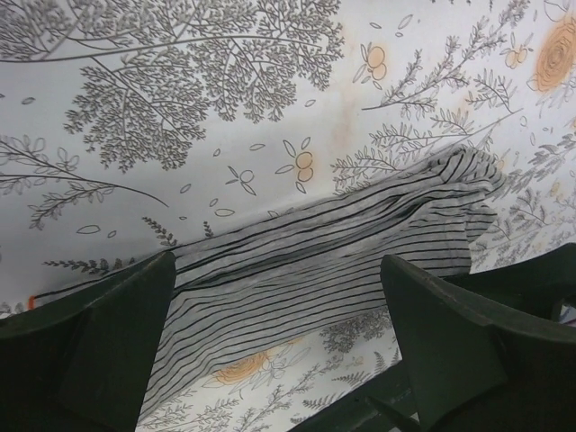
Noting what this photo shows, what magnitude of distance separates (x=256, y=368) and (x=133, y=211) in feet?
0.468

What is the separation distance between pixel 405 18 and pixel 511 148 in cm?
14.6

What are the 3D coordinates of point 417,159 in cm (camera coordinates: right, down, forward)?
(8.4, -3.7, 21.7)

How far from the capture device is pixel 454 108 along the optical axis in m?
0.212

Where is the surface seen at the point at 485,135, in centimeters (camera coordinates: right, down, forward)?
(13.8, -5.7, 23.6)

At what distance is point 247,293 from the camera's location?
19.5 centimetres

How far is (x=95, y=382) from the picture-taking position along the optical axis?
0.287 ft

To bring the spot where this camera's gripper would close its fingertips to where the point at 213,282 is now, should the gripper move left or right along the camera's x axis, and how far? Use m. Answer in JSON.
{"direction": "left", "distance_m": 0.034}

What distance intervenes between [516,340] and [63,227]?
155 millimetres

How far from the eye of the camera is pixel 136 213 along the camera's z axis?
154 mm

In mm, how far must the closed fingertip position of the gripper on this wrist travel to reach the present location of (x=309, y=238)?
51

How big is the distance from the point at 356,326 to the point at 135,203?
190mm

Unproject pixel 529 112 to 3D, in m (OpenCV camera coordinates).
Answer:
(0.176, -0.076, 0.247)

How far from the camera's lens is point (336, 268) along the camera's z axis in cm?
21.3

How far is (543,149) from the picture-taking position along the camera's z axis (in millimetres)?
276

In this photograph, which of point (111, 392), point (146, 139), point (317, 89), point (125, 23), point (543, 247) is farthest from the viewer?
point (543, 247)

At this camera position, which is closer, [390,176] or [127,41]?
[127,41]

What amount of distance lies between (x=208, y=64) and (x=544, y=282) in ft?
0.632

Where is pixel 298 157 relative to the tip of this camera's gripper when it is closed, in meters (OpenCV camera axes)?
(0.010, -0.049, 0.029)

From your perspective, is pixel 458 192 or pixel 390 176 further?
pixel 458 192

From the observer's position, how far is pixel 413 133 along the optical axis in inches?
8.10

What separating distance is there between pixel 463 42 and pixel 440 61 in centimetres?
1.8

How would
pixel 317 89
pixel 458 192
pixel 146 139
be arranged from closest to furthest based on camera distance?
pixel 146 139
pixel 317 89
pixel 458 192

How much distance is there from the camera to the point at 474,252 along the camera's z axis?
300mm

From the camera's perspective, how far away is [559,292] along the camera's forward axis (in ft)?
0.582

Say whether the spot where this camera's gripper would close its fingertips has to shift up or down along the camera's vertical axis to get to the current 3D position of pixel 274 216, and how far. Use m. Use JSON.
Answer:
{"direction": "up", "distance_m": 0.019}
